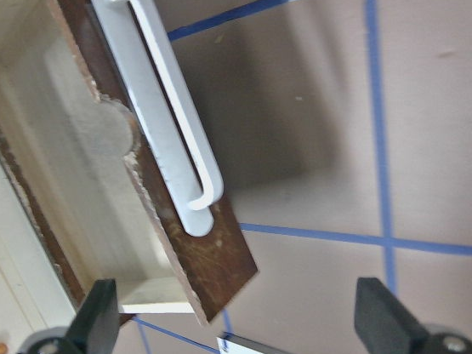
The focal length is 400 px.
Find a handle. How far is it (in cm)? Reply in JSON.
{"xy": [193, 198], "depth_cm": 27.6}
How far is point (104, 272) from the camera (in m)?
0.42
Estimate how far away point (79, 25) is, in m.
0.25
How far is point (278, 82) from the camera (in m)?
0.38
